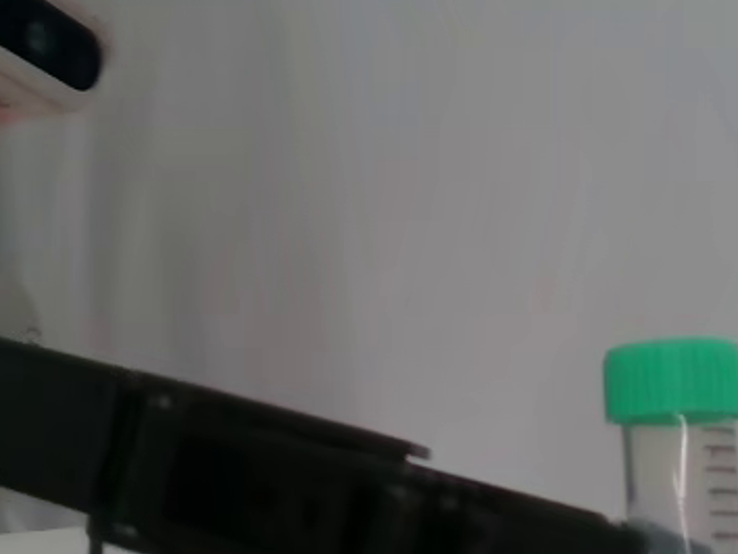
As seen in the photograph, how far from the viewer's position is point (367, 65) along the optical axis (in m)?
0.754

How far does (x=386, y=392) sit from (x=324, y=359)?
7.5 cm

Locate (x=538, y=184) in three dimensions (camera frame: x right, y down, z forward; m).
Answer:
(0.083, -0.046, 0.617)

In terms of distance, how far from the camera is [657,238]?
0.549 meters

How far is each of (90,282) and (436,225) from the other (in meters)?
0.544

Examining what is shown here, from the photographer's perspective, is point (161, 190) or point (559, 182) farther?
point (161, 190)

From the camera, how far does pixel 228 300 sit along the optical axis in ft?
3.018

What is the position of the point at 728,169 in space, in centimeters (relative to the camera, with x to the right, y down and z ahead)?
(14.7, -4.4, 51.5)

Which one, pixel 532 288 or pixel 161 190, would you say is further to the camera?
pixel 161 190

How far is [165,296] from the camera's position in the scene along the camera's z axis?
1.012 m

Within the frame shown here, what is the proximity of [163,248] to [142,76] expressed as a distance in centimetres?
15.0

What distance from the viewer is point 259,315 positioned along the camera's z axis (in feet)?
2.880

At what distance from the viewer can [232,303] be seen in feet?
2.996

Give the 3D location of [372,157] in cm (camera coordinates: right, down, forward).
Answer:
(0.2, -7.2, 75.2)

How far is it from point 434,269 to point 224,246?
0.883ft

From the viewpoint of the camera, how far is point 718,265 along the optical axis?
1.704 feet

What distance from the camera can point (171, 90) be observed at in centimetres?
100.4

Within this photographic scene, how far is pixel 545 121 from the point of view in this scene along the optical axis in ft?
2.015

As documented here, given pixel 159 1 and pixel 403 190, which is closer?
pixel 403 190

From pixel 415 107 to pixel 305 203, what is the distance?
5.42 inches

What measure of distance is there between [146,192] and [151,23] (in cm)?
13.7
